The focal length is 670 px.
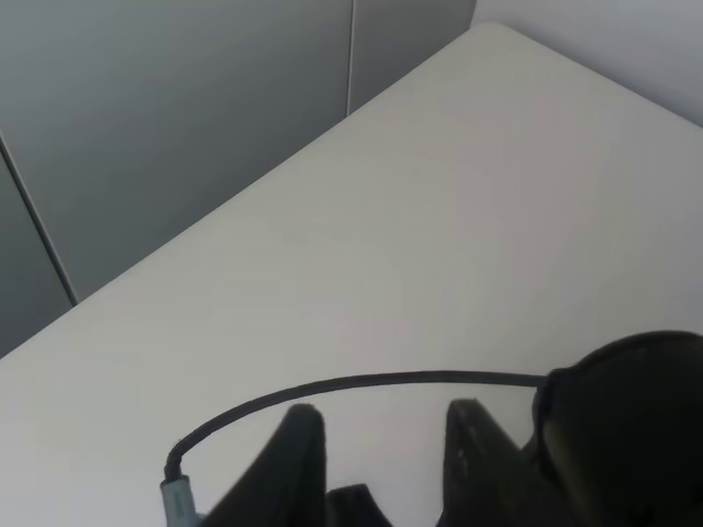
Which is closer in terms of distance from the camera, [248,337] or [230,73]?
[248,337]

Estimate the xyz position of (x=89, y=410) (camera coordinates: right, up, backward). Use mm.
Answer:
(-186, -107, -482)

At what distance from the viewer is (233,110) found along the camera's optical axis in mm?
741

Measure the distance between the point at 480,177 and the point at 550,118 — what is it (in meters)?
0.124

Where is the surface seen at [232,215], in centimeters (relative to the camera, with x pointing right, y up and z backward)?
(-10.6, 4.0, -59.7)

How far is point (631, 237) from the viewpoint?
1.994ft

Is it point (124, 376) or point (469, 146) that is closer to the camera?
point (124, 376)

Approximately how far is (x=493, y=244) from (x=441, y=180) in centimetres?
8.7

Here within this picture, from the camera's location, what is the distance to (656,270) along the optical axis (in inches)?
23.11

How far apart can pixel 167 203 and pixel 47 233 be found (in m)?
0.135

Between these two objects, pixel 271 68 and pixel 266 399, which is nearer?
pixel 266 399

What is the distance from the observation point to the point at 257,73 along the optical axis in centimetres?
73.0

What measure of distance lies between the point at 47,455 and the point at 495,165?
45.9 centimetres

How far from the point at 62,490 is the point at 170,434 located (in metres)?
0.076

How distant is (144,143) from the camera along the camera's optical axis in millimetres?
687

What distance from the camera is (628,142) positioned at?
68.7 cm

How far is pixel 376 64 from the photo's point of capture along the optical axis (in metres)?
0.858

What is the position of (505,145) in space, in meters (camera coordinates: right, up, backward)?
(0.156, 0.115, -0.673)

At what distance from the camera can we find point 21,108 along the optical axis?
57.2 cm

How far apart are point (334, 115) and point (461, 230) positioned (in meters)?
0.339

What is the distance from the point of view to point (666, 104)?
770 mm
